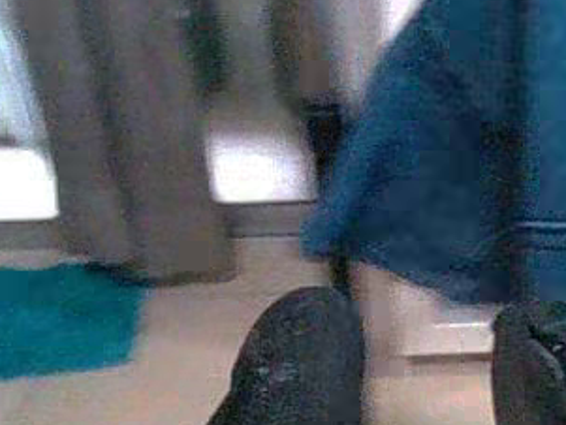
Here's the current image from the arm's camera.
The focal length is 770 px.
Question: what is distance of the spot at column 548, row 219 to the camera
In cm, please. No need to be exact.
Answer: 26 cm

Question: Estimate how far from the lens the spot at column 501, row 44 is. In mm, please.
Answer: 267 mm

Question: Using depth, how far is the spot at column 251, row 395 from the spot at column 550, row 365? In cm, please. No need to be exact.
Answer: 3 cm

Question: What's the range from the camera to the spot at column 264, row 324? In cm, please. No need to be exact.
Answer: 9 cm

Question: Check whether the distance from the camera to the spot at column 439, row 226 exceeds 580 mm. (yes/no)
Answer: No

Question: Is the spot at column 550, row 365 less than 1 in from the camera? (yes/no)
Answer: No

